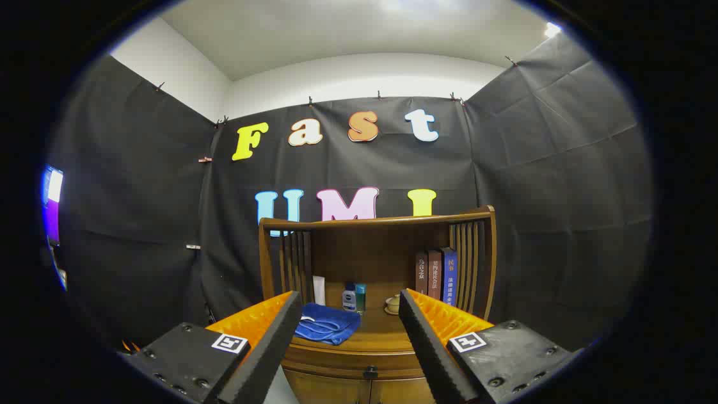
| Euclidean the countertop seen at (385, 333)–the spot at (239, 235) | 1042 millimeters |
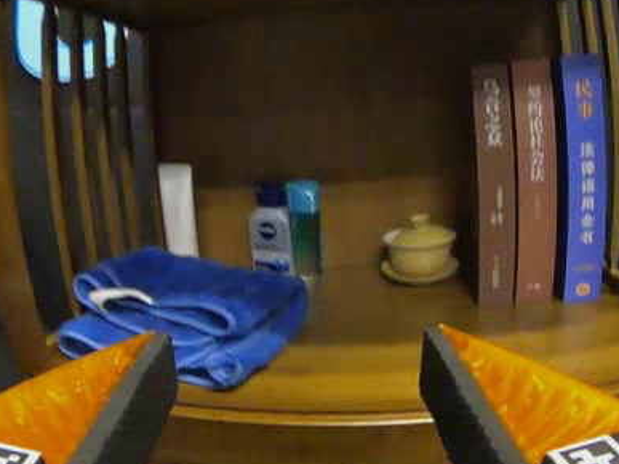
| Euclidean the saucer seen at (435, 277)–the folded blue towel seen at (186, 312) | 280 millimeters |
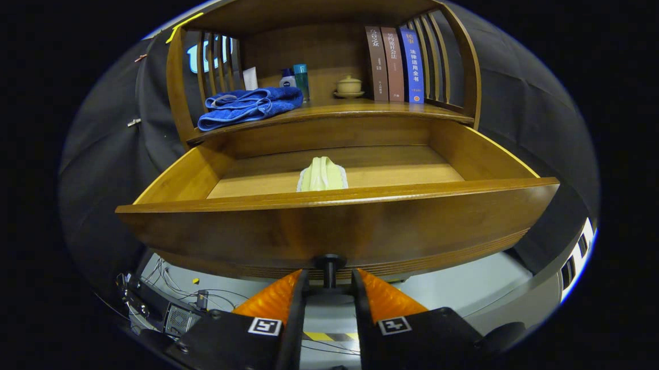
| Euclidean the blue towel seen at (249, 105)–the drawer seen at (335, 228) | 300 millimeters |
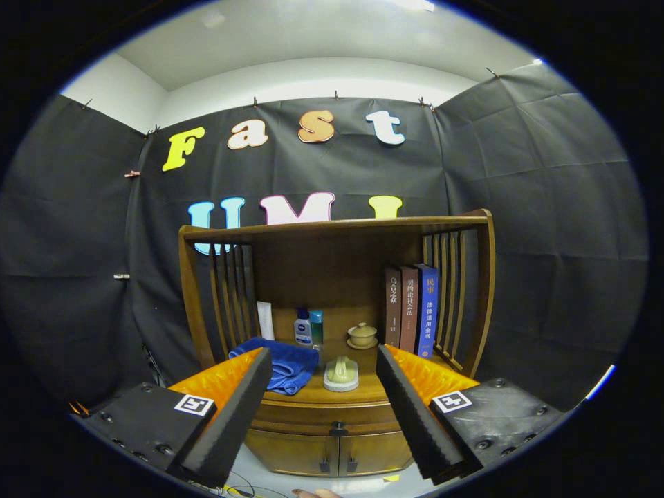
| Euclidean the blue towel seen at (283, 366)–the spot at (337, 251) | 409 millimeters |
